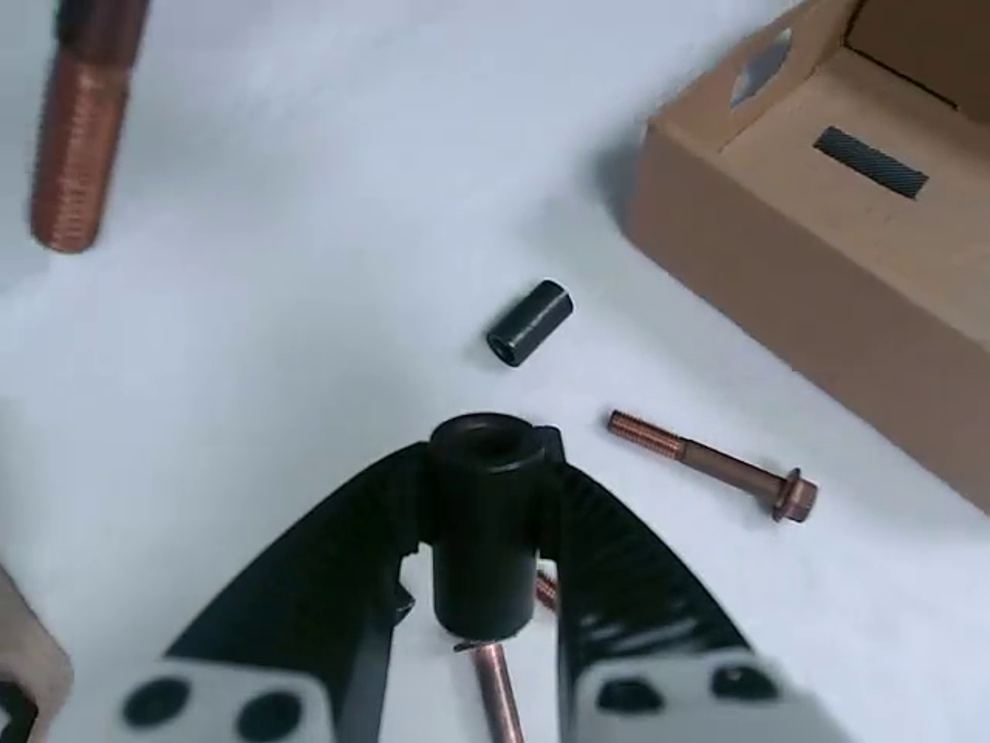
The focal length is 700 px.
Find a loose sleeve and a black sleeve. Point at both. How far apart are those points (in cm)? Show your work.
Loose sleeve: at (529, 324), depth ≈ 26.5 cm
Black sleeve: at (488, 519), depth ≈ 12.4 cm
Offset across the image ≈ 4.6 cm
Depth offset = 26.5 - 12.4 = 14.1 cm
Straight-line distance = √(offset across the image² + depth offset²) = √(4.6² + 14.1²) = 14.8 cm
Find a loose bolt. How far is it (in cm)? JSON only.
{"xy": [712, 466], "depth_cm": 24.7}
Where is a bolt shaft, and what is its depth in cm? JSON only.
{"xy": [498, 698], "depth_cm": 20.6}
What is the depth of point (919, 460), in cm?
26.1
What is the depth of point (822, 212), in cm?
31.4
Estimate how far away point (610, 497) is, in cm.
12.2
